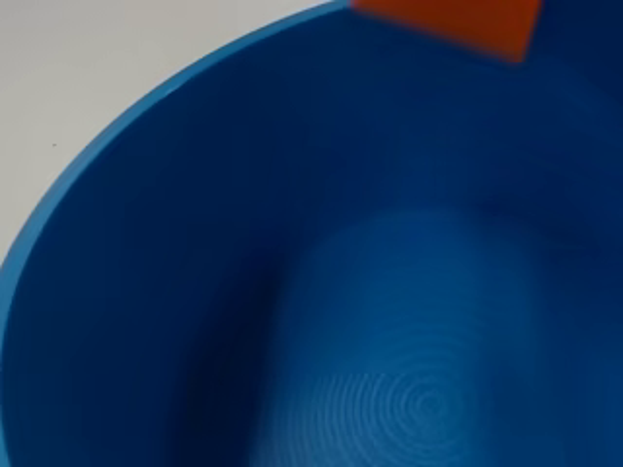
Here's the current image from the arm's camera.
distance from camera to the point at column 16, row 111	36.0 centimeters
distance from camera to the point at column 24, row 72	38.7 centimeters
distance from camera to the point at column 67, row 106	35.4 centimeters
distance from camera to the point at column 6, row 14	44.4 centimeters
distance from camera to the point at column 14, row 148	33.7 centimeters
